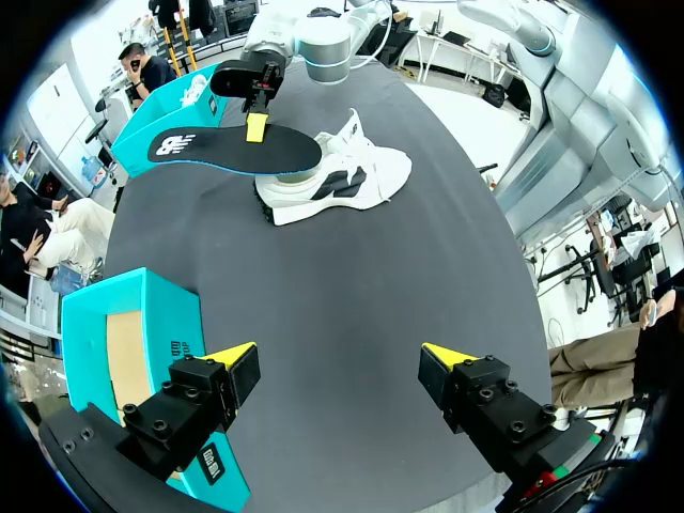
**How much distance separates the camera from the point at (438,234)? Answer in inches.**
Depth: 15.4 inches.

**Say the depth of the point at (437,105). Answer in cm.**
Around 189.2 centimeters.

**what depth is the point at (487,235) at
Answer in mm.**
Around 399 millimeters.

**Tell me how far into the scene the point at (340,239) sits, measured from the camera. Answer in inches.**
Maybe 14.7 inches.

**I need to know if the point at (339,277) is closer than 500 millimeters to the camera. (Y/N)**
Y

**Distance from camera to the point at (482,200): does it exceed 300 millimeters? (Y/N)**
Y

